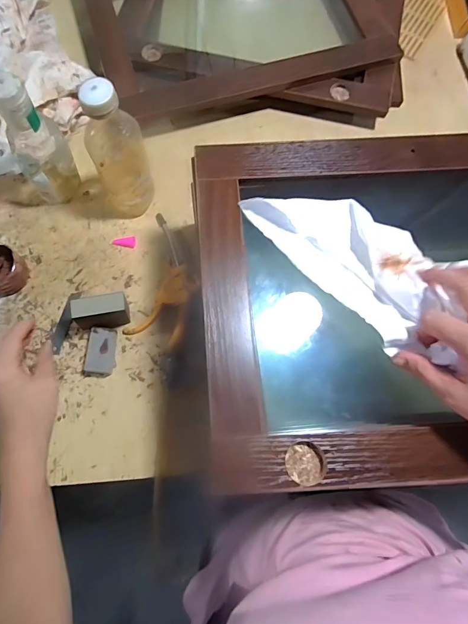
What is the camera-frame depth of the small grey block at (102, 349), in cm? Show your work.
Edges: (104, 328), (98, 376)
Actual size parallel to the image plane: about 6.7 cm
Apparent size = sqrt((104 - 98)^2 + (376 - 328)^2) = 48 px
Focal length: about 370 px
Distance from the camera = focal length * actual size / apparent size = 370 * 6.7 / 48 = 51.6 cm
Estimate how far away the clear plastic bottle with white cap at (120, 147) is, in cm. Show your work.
Edges: (88, 79), (142, 215)
Actual size parallel to the image plane: about 19.2 cm
Apparent size = sqrt((142 - 88)^2 + (215 - 79)^2) = 146 px
Distance from the camera = focal length * actual size / apparent size = 370 * 19.2 / 146 = 48.7 cm
